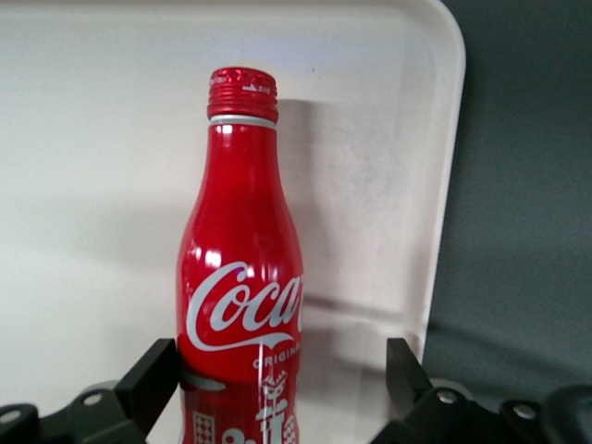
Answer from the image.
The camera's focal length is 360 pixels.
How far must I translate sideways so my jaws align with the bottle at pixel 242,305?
About 1.0 centimeters left.
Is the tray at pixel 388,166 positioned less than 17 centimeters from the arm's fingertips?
Yes
